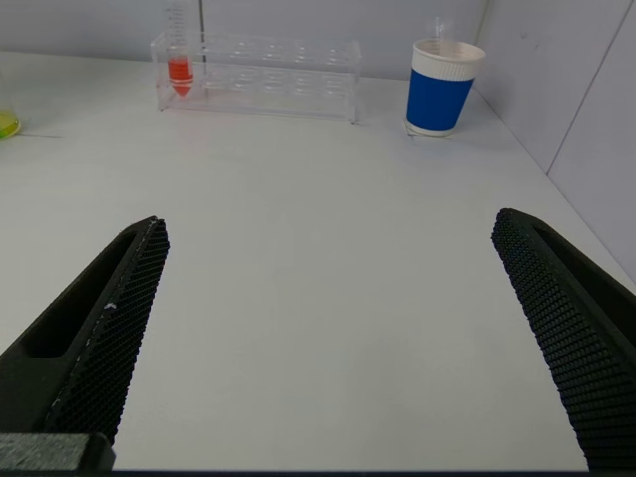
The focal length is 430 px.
- distance from camera to the spot at (315,81): 616 millimeters.
- distance from camera to the spot at (0,312): 255 millimeters.
- distance from camera to the spot at (96,142): 434 millimeters.
- distance from camera to the spot at (156,356): 243 millimeters.
- distance from camera to the spot at (73,120): 470 millimeters.
